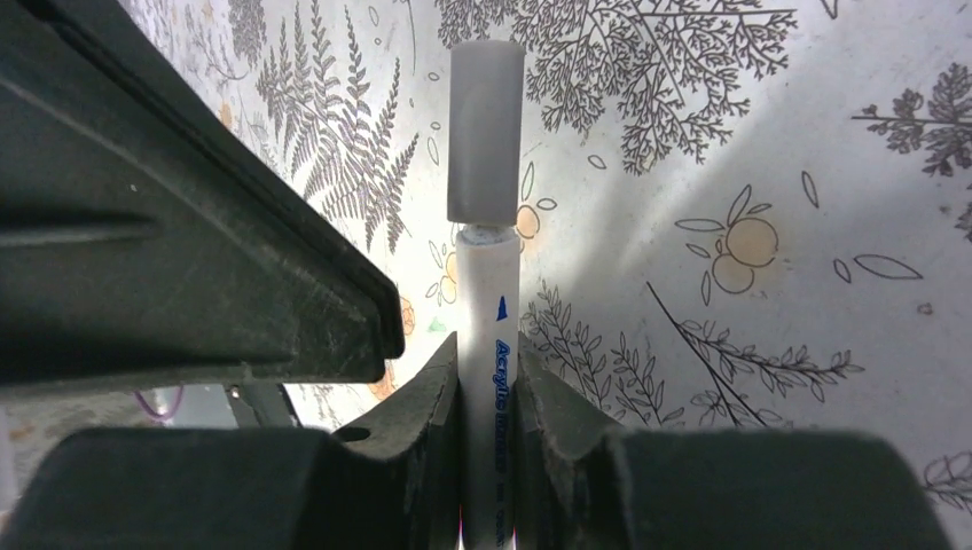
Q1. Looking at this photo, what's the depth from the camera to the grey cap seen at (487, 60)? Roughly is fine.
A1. Around 8 cm.

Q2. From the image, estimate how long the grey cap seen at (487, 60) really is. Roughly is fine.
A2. Looks like 3 cm.

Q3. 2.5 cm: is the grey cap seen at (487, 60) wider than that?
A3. no

